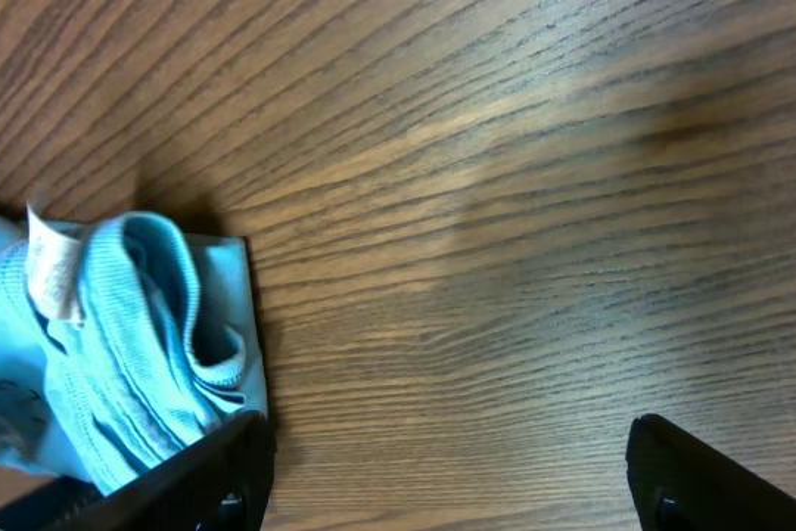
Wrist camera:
- How far in the gripper's pointing direction does the small tag lie beyond the fingertips?
(a) 0.094 m
(b) 0.059 m
- a
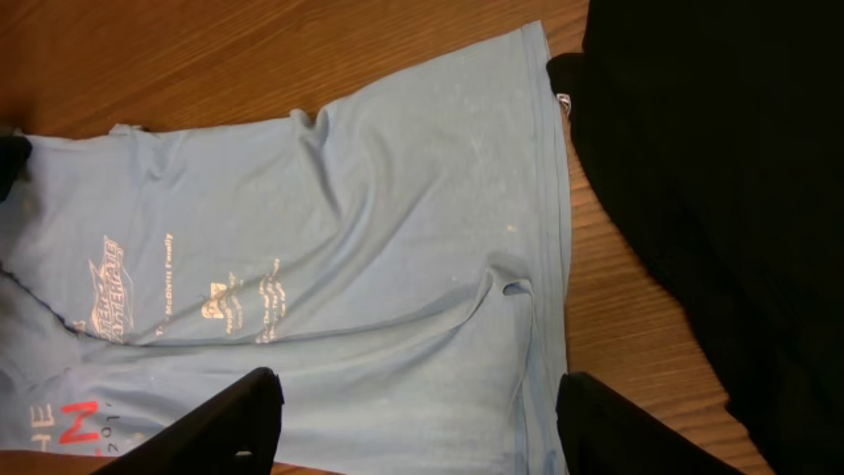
- How far in the gripper's pointing direction does the black garment located at 702,83 lie beyond the fingertips?
(a) 0.228 m
(b) 0.029 m
(c) 0.057 m
(d) 0.114 m
- a
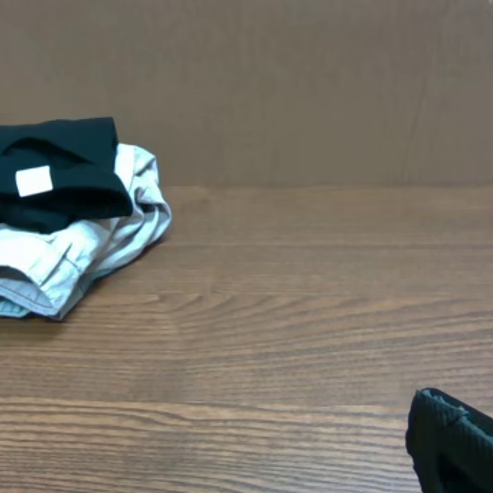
- How far in the gripper's pointing direction does the small tag lie beyond the fingertips?
(a) 0.275 m
(b) 0.136 m
- a
